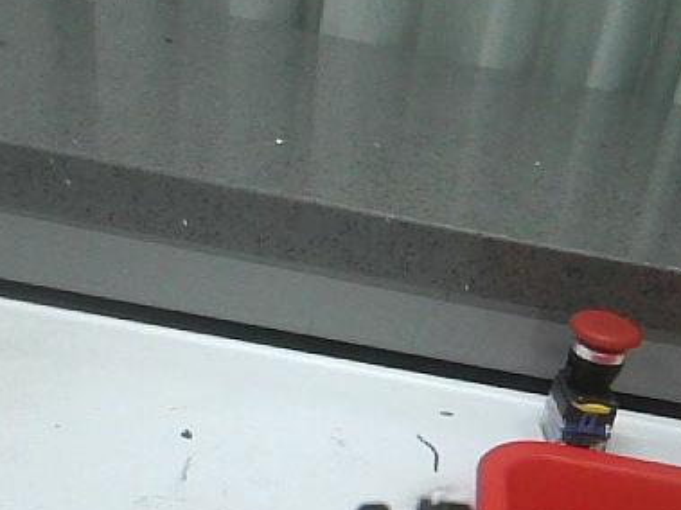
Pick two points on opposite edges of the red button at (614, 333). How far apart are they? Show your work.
True size ≈ 3.8 cm
Opposite edges: (569, 323), (641, 340)
Size in pixels = sqrt((641 - 569)^2 + (340 - 323)^2) = 74 px
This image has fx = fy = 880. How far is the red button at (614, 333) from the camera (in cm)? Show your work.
Depth = focal length * true size / size in pixels = 880 * 3.8 / 74 = 45.2 cm
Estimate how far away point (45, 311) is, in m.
0.534
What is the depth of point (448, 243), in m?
0.510
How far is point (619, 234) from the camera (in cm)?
55.3
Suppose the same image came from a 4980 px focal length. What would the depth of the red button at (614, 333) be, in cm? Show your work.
Depth = focal length * true size / size in pixels = 4980 * 3.8 / 74 = 255.7 cm
